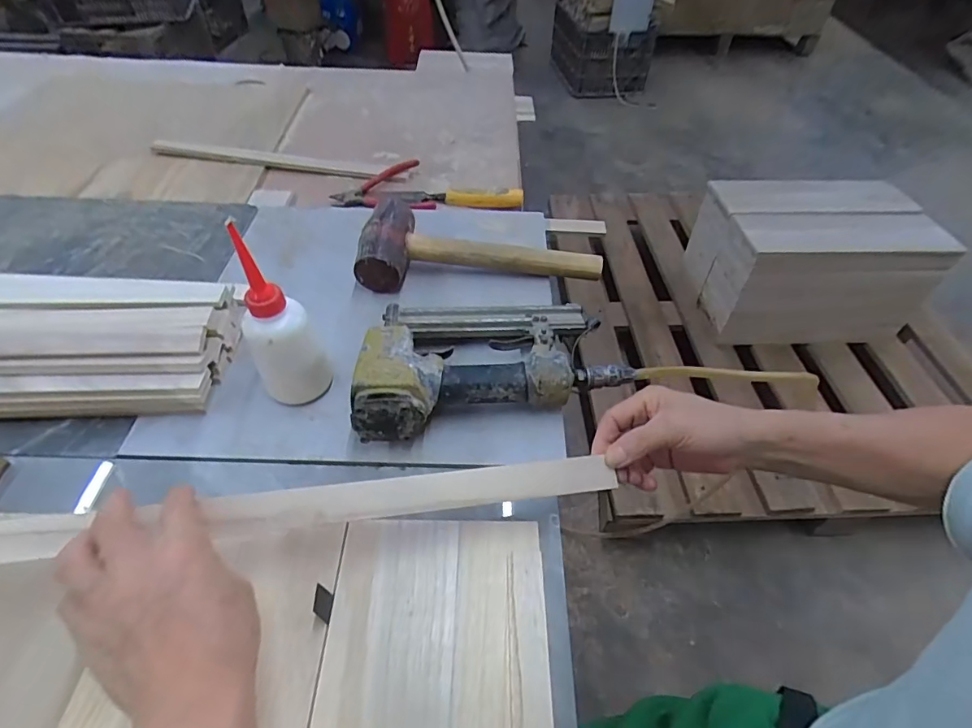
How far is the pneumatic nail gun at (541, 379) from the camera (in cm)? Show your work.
Opposite edges: (352, 374), (634, 372)
Real size parallel to the image plane ≈ 27.5 cm
Size in the image = √((634 - 352)² + (374 - 372)²) = 282 px
Focal length ≈ 490 px
Distance = focal length · real size / size in the image = 490 · 27.5 / 282 = 47.8 cm
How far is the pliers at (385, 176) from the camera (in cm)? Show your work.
Opposite edges: (332, 200), (433, 200)
Real size parallel to the image plane ≈ 14.6 cm
Size in the image = 433 - 332 = 101 px
Distance = focal length · real size / size in the image = 490 · 14.6 / 101 = 70.8 cm
